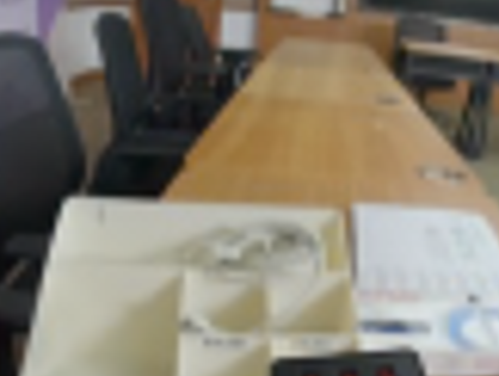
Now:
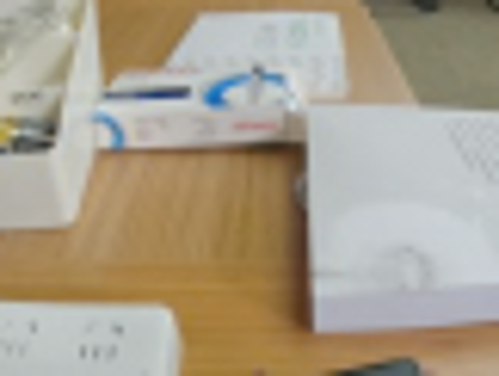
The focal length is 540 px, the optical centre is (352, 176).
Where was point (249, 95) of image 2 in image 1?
[486, 333]
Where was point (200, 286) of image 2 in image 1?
out of view
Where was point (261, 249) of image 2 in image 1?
out of view
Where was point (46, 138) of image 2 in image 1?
out of view
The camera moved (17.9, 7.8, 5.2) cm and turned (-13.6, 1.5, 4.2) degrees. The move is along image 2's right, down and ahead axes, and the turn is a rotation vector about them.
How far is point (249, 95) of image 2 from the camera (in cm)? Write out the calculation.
In image 1: (486, 333)
Lens distortion: too large to triangulate
Depth by eye ≈ 39.3 cm
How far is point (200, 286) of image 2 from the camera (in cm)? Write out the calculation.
In image 1: out of view, so can't triangulate
Depth by eye ≈ 27.1 cm
